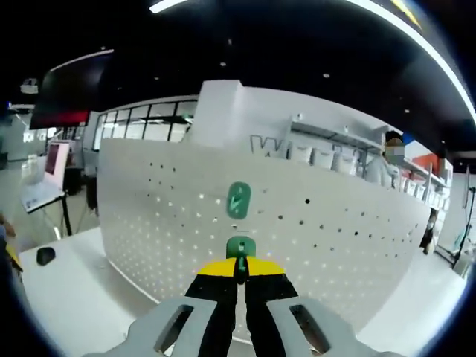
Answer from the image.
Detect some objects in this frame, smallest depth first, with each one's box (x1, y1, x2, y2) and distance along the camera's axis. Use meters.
- white pegboard: [98, 139, 429, 331]; 0.156 m
- white storage bin: [332, 152, 357, 176]; 1.735 m
- white storage bin: [312, 148, 334, 170]; 1.838 m
- white storage bin: [289, 144, 312, 164]; 1.880 m
- metal wall shelf: [291, 122, 449, 188]; 1.881 m

